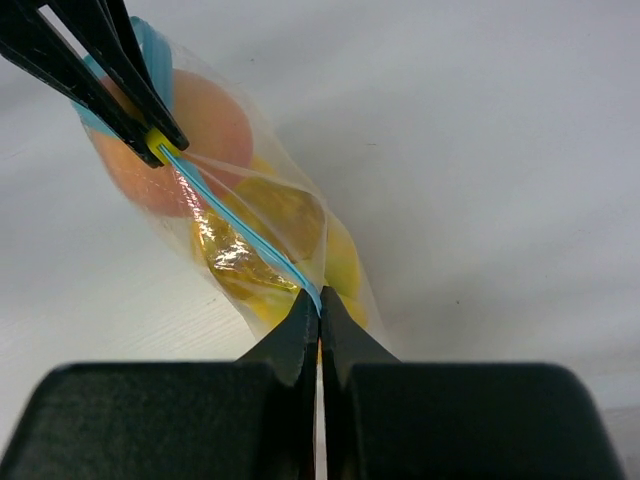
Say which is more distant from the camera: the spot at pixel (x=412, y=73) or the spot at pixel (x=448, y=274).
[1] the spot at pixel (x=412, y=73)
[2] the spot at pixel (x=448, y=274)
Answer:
[1]
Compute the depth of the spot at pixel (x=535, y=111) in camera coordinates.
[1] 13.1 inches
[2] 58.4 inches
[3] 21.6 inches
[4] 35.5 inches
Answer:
[1]
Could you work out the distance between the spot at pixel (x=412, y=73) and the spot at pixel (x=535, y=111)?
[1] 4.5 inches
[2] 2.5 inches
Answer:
[1]
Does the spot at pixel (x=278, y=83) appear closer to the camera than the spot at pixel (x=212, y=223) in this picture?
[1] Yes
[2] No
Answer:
[2]
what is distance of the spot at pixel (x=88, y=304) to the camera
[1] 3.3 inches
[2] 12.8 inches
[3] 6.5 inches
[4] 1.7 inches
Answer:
[2]
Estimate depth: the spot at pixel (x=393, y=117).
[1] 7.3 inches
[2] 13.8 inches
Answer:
[2]
